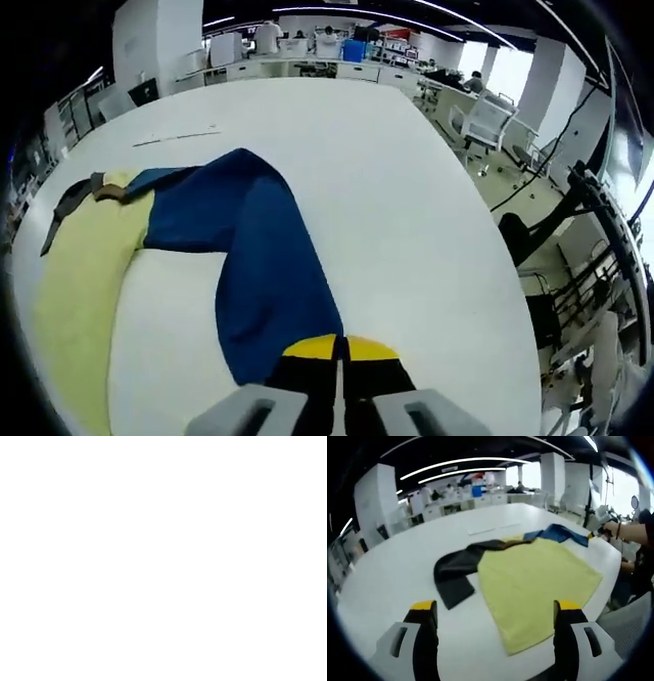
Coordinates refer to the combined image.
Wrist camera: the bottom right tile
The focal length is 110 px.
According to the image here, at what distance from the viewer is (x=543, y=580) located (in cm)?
26.7

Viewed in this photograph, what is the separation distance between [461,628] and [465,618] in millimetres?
25

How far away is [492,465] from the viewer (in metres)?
4.771

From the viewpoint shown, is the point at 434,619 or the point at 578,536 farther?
the point at 578,536

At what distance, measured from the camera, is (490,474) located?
197.23 inches

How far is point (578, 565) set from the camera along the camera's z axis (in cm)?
29.1

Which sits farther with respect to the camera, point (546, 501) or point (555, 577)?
point (546, 501)

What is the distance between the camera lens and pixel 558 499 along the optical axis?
3348 millimetres

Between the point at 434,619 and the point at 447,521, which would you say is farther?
the point at 447,521

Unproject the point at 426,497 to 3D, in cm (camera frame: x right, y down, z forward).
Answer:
(-264.7, -223.9, 314.8)

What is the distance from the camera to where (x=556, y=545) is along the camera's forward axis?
38.9 cm

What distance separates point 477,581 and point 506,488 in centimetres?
452.7

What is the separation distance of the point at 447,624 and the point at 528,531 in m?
0.512

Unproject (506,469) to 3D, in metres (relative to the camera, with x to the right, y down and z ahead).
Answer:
(0.778, -5.283, 5.064)

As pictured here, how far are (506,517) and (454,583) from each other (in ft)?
1.929

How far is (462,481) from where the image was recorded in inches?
189.33

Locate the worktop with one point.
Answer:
[393, 568]

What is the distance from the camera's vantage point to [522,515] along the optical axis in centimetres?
72.9
